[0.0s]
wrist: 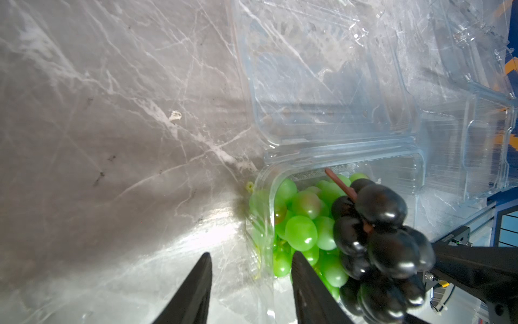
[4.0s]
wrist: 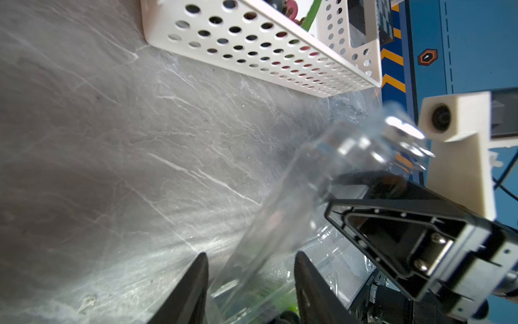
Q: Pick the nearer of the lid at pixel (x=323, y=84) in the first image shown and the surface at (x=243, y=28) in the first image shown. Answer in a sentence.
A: Comparing the lid at pixel (x=323, y=84) in the first image shown with the surface at (x=243, y=28) in the first image shown, the nearer to the camera is the surface at (x=243, y=28) in the first image shown.
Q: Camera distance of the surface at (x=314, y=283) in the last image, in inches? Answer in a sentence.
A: The camera depth at the surface at (x=314, y=283) in the last image is 2.8 in.
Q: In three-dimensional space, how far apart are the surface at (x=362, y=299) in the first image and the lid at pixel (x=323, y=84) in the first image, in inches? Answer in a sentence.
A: In the real scene, the surface at (x=362, y=299) in the first image and the lid at pixel (x=323, y=84) in the first image are separated by 6.3 in, point to point.
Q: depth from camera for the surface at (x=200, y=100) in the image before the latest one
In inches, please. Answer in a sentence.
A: The camera sees the surface at (x=200, y=100) in the image before the latest one at a depth of 5.0 in.
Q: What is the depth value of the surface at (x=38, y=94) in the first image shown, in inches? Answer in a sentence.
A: The camera sees the surface at (x=38, y=94) in the first image shown at a depth of 3.6 in.
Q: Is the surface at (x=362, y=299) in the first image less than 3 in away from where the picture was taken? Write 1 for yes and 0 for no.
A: 0
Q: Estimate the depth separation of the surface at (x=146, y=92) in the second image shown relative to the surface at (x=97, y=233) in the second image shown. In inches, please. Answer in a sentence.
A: The depth of the surface at (x=146, y=92) in the second image shown minus the depth of the surface at (x=97, y=233) in the second image shown comes out to 0.9 in.
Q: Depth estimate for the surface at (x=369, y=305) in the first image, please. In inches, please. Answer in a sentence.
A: The camera depth at the surface at (x=369, y=305) in the first image is 4.1 in.
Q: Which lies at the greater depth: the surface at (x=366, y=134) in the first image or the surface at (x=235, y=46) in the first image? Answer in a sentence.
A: Comparing the surface at (x=235, y=46) in the first image and the surface at (x=366, y=134) in the first image, the more distant object is the surface at (x=366, y=134) in the first image.
